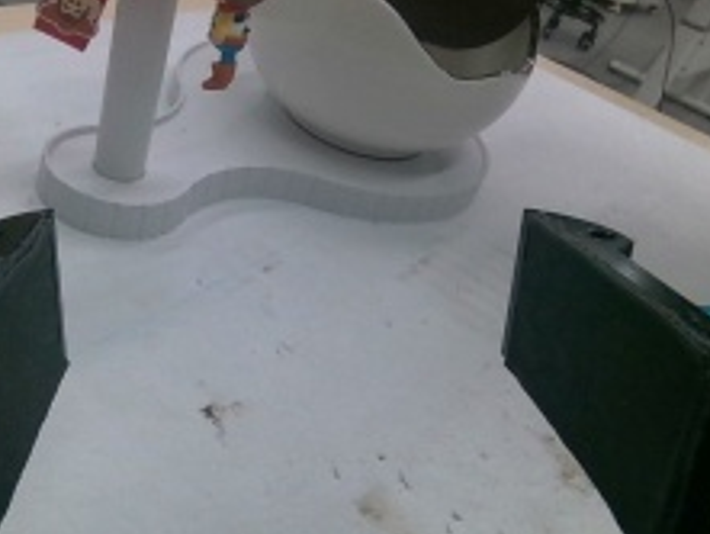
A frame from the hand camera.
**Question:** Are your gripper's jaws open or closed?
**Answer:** Open, with nothing between them

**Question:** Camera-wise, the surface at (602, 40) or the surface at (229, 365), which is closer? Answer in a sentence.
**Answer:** The closer one is the surface at (229, 365).

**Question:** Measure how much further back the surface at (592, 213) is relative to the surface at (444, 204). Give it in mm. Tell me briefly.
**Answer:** Around 70 mm, I think.

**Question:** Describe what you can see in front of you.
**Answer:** Two dark gripper jaws frame a white tabletop marked with smudges and dark specks. Beyond them is a white, curved base holding an upright post and a rounded white object with a dark upper part, with a small colourful figure and a red item hanging near the top. A floor with the wheeled foot of a piece of furniture shows in the upper right.

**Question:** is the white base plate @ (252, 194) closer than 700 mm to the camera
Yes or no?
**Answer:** yes

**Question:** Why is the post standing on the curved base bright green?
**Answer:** The post on the curved base is white, not green.

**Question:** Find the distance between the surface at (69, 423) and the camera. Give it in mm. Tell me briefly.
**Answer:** 177 mm or so.

